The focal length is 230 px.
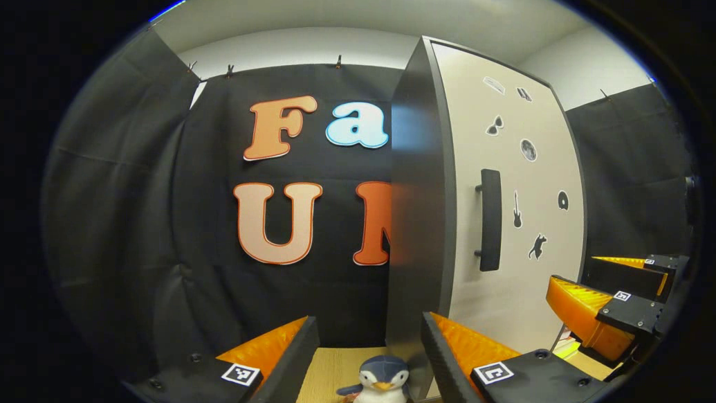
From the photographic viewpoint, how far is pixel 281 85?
0.793 m

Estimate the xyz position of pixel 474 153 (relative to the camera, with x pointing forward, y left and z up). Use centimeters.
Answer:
(27.9, -16.6, 8.1)

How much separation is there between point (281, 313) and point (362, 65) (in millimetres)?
1200

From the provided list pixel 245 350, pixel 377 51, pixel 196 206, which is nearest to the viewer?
pixel 245 350

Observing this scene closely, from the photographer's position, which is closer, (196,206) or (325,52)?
(196,206)

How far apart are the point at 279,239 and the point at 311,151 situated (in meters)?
0.356

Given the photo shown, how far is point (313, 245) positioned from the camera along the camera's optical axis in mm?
690

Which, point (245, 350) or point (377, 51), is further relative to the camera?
point (377, 51)

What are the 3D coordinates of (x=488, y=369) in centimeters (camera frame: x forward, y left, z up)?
(5.4, -5.5, -7.9)

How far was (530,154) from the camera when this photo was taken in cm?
28.4

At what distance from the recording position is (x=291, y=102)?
77.5 cm

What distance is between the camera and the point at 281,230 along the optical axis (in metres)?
0.695

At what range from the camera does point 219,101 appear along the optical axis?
748 millimetres

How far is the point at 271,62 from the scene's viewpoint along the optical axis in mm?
829

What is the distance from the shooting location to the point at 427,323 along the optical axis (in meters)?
0.121

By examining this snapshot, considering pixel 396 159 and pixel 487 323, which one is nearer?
pixel 487 323

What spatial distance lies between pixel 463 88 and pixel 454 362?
1.334 ft

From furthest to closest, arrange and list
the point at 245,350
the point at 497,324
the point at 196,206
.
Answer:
the point at 196,206
the point at 497,324
the point at 245,350

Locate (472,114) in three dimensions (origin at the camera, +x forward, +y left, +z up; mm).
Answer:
(291, -177, 160)

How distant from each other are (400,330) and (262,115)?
918mm

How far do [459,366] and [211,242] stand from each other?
0.852 meters

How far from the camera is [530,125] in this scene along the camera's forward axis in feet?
0.967

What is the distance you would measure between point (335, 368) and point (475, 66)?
958mm
